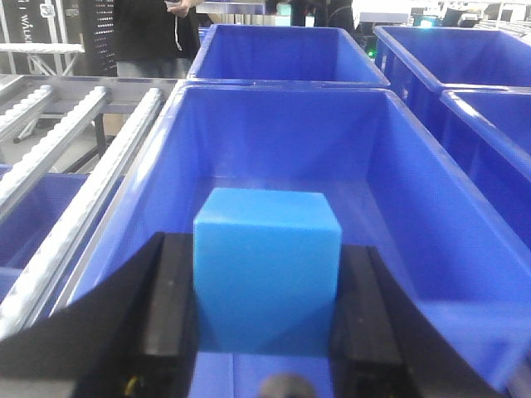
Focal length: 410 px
- Check whether the blue block measures more than 1 centimetre from side to side. Write 1 for yes and 0 for no.
- 1
- If you measured from the camera, would the person or the bin be closer?
- the bin
